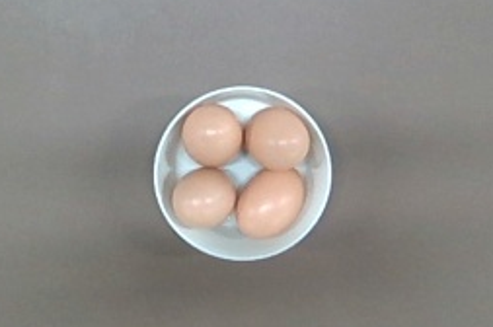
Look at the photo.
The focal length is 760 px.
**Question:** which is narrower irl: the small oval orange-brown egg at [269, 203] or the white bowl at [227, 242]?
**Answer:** small oval orange-brown egg

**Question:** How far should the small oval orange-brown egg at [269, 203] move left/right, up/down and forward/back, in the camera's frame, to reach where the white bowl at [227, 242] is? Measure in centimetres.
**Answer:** left by 2.9, down by 2.8 and forward by 1.2

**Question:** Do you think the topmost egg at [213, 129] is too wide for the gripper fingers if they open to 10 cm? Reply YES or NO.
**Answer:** NO

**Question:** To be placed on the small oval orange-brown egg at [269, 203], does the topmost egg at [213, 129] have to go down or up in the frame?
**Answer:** down

